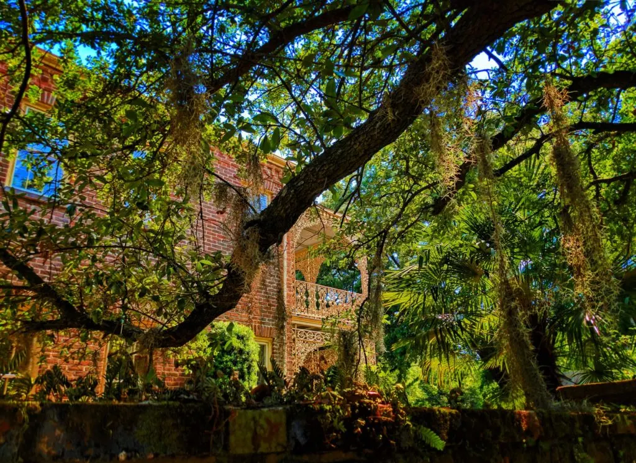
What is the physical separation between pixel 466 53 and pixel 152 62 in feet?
6.64

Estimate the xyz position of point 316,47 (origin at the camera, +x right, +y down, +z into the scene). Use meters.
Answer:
(-0.02, -1.89, 4.52)

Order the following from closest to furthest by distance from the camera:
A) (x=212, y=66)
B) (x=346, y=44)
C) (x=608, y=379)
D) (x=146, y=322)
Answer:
(x=212, y=66)
(x=346, y=44)
(x=146, y=322)
(x=608, y=379)

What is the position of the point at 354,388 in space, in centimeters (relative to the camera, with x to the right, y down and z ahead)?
(15, 66, 184)

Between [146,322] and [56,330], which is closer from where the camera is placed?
[56,330]

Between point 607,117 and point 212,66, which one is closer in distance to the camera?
point 212,66

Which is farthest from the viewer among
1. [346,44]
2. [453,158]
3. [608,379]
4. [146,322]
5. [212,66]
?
[608,379]

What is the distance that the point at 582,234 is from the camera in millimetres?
2615

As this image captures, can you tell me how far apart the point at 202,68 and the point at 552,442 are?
3129 mm

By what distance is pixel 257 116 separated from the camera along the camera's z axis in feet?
9.57

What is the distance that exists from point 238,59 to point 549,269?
14.7 ft

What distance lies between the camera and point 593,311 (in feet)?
8.66

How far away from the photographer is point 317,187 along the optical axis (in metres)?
2.76

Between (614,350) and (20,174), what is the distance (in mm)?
8715

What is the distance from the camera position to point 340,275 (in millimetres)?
18828

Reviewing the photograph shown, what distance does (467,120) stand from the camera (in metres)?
2.45

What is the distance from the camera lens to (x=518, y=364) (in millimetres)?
2760

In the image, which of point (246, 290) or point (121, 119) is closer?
point (246, 290)

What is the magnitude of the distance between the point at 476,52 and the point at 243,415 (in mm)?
2296

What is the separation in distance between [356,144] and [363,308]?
170cm

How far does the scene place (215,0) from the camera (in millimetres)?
2848

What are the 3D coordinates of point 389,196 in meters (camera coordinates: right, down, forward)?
(0.91, -0.45, 5.59)

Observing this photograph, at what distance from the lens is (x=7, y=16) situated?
121 inches
